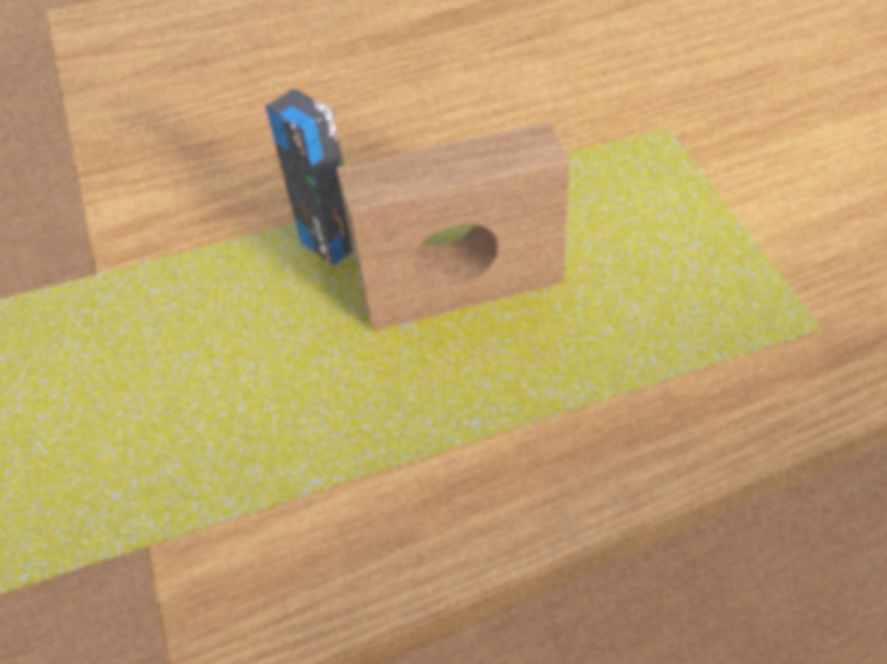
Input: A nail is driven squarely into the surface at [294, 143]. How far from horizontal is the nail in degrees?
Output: 0 deg
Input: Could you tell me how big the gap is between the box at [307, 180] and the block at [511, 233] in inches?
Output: 1.1 inches
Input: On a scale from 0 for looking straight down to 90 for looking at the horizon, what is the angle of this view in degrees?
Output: 39 deg
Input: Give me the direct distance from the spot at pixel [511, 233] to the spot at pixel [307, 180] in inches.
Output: 4.9 inches
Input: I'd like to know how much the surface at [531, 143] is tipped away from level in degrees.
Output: 0 deg
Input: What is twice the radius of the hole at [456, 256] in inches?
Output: 2.0 inches
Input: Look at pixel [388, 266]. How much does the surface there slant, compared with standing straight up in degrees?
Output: 0 deg
